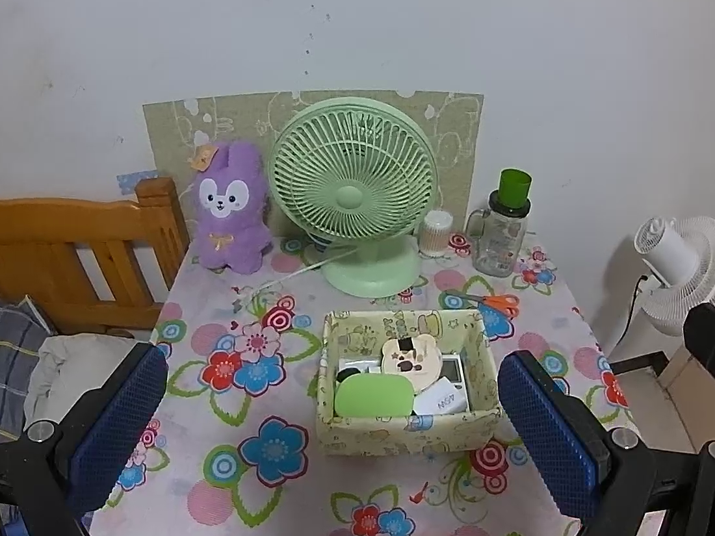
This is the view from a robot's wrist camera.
- On screen, must the patterned box @ [406, 429] move down or up to reach the purple plush rabbit?
A. down
B. up
- B.
- Is the green fan to the right of the purple plush rabbit or to the left of it, in the image?
A. left
B. right
- B.
- Given that the purple plush rabbit won't move, must the small cotton-swab jar go left or right to reach it?
A. right
B. left
- B.
- width of the purple plush rabbit more than 9.8 cm?
A. No
B. Yes
- B.
- To get the patterned box @ [406, 429] onto the green fan, is the required image direction down or up?
A. up
B. down
- A.
- Which side of the patterned box @ [406, 429] is the purple plush rabbit on in the image, left or right?
A. right
B. left
- B.
- If the patterned box @ [406, 429] were pushed to the small cotton-swab jar, would it move closer to the viewer or farther from the viewer?
A. farther
B. closer
- A.
- The green fan is where the green-capped bottle has to end up. Which way does it move, left or right?
A. left
B. right
- A.
